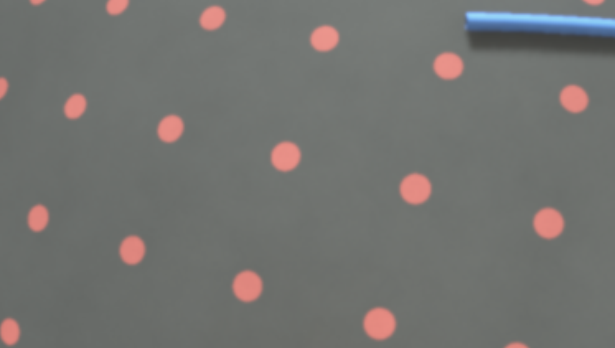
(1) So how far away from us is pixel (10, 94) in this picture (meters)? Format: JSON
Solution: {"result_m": 0.157}
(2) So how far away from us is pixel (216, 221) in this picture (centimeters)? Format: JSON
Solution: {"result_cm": 13.6}
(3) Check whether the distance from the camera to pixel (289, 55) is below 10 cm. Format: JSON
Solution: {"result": false}
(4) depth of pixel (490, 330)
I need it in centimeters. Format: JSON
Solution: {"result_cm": 11.9}
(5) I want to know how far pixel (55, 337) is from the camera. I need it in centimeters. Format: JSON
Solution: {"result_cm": 13.7}
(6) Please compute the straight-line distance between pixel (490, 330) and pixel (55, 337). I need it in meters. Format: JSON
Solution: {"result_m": 0.105}
